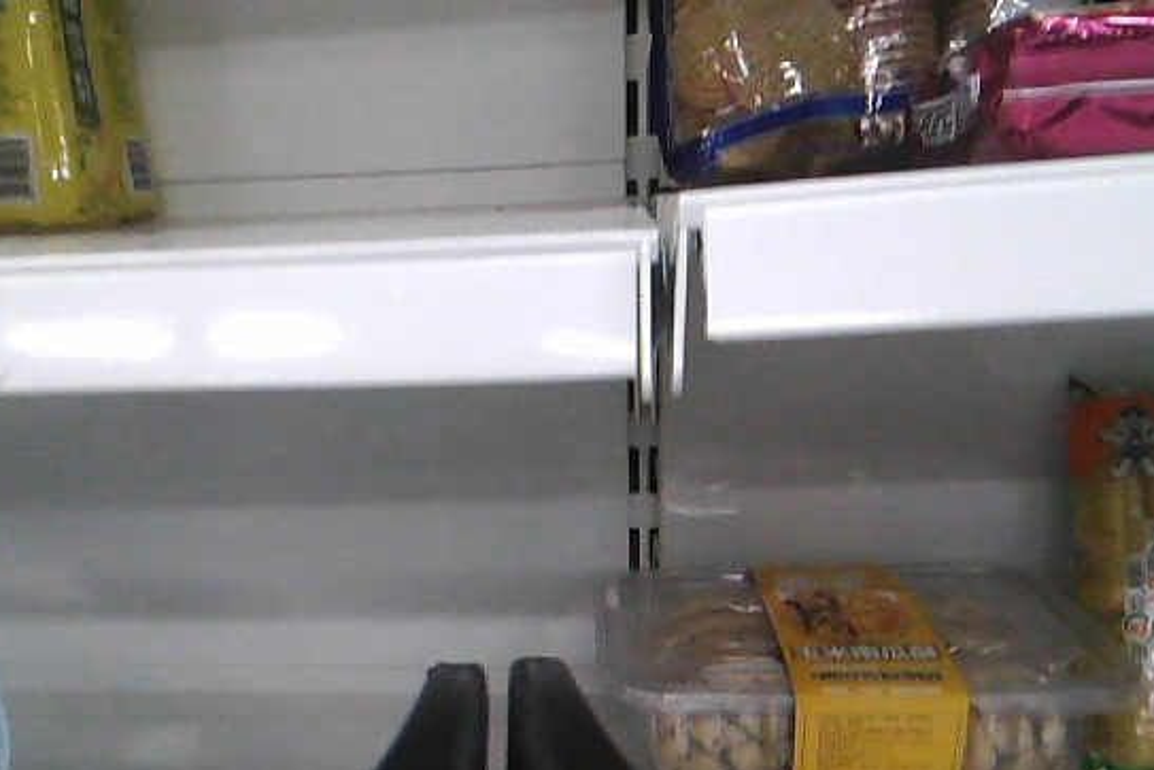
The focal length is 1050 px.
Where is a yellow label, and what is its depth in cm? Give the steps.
Position in the image: (834, 705)
Opposite edges: (796, 712), (967, 690)
Apparent span = √((967 − 796)² + (712 − 690)²) = 172 px
Actual span ≈ 7.2 cm
Distance = focal length × actual span ÷ apparent span = 1050 × 7.2 ÷ 172 = 44.0 cm
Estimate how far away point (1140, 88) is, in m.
0.290
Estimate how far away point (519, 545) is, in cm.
62.7
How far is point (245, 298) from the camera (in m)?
0.261
